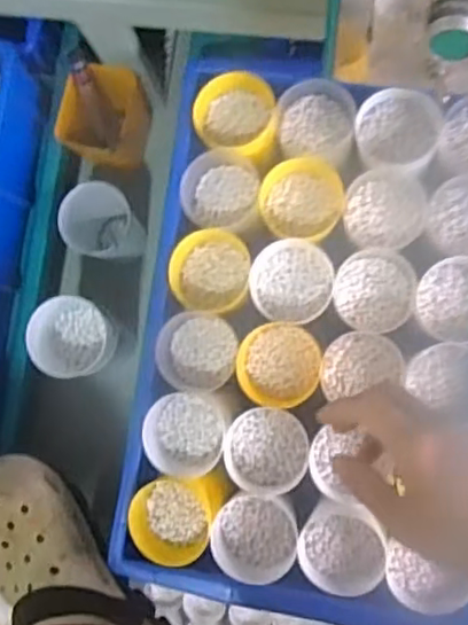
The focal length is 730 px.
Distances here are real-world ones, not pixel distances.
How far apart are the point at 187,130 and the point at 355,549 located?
343 millimetres

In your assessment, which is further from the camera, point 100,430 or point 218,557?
point 100,430

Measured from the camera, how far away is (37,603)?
558 millimetres

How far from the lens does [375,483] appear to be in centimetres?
41.2

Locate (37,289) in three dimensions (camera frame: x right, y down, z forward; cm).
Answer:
(-18.2, -2.1, 66.5)

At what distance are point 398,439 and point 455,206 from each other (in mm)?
226

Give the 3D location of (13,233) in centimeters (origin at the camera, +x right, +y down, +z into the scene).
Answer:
(-19.9, -7.2, 64.9)

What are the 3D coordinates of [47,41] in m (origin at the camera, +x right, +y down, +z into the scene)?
(-0.170, -0.247, 0.655)

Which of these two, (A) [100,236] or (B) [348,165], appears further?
(A) [100,236]

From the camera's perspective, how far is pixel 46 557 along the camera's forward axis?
561 mm

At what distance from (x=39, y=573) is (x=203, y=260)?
27.7cm

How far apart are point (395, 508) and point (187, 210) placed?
283 millimetres

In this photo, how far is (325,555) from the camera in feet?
1.771

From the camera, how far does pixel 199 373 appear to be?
1.878 feet

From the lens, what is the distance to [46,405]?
670 millimetres

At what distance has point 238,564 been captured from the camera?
55.9cm

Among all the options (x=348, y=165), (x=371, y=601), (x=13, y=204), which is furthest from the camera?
(x=13, y=204)

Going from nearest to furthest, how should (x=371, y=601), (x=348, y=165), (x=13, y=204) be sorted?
(x=371, y=601) → (x=348, y=165) → (x=13, y=204)

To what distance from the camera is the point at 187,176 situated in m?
0.565

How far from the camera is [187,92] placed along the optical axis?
22.22 inches

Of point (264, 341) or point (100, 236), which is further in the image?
point (100, 236)

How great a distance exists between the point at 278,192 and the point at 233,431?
0.632 feet

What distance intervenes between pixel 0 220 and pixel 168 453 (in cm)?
24.5
